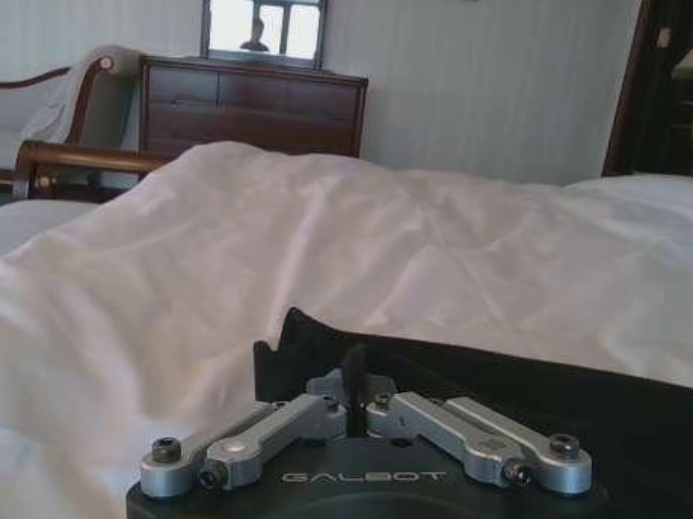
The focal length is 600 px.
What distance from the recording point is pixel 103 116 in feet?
9.727

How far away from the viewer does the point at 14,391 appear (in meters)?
0.307

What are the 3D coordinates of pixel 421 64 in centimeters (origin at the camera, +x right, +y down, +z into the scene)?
(44.3, -115.7, 352.7)

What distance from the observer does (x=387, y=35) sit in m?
3.467

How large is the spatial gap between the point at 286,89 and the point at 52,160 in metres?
1.634

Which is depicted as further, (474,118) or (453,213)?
(474,118)

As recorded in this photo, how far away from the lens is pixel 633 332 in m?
0.576

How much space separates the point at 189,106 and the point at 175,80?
143 millimetres

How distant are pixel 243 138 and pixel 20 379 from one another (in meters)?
2.870

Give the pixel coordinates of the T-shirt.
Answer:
[613,441]

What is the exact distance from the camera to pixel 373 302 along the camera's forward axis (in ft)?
1.858

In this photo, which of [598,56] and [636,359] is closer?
[636,359]

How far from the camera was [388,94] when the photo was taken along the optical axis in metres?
3.562

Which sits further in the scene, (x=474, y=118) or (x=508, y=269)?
(x=474, y=118)

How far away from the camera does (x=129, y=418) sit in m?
0.330

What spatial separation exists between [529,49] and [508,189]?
2.457 metres

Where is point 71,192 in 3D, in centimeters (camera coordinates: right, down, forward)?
(-144.3, -35.3, 303.6)

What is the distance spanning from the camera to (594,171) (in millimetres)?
3777
